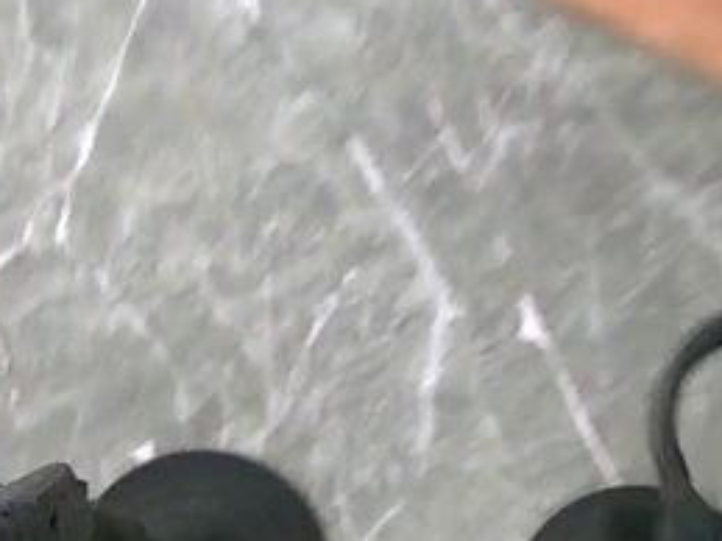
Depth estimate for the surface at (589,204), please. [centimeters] Around 54.3 centimeters.
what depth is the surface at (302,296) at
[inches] 21.5 inches, roughly.
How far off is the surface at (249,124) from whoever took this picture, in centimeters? About 58.1 centimeters.
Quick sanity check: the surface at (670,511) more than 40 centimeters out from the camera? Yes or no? no
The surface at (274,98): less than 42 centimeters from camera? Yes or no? no
